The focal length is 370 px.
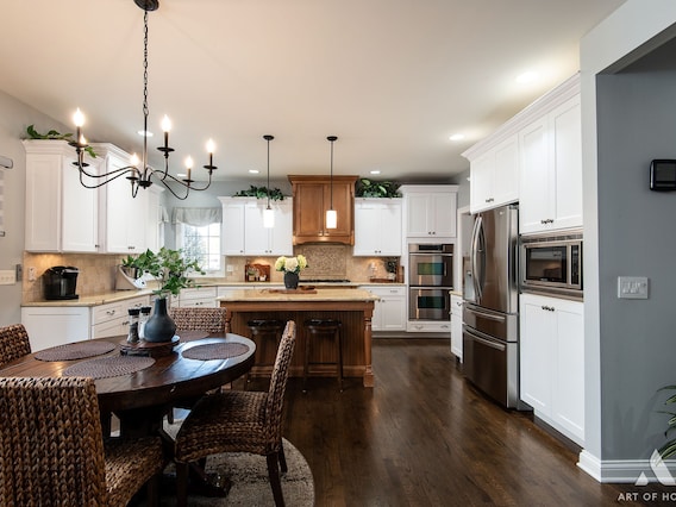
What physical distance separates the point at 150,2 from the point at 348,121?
211cm

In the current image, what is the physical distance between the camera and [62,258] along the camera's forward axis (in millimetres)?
3789

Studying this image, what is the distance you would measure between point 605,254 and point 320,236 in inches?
169

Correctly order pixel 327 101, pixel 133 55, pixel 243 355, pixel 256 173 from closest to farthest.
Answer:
pixel 243 355
pixel 133 55
pixel 327 101
pixel 256 173

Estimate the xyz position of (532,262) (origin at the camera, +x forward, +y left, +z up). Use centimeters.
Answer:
(298, -153, -7)

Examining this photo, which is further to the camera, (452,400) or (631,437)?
(452,400)

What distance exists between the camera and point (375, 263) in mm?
6500

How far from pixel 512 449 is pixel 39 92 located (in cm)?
453

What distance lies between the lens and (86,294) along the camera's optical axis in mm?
4115

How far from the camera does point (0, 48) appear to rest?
2345 millimetres

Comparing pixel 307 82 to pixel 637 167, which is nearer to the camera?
pixel 637 167

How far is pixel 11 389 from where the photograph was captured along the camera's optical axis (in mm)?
1106

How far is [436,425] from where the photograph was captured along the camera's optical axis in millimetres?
2882

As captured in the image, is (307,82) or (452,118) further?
(452,118)

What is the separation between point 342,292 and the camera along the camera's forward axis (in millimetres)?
4341

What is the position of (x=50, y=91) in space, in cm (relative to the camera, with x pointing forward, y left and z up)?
(296, 237, 134)

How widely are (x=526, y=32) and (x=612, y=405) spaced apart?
2.27m

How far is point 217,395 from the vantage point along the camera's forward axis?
81.2 inches

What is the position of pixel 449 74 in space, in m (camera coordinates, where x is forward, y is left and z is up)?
(2.81, -0.83, 1.34)

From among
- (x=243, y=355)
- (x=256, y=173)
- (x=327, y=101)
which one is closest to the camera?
(x=243, y=355)

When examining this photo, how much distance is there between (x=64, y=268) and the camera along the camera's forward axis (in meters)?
3.56

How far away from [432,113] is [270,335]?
9.02 feet

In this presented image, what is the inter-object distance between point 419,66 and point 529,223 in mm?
1482
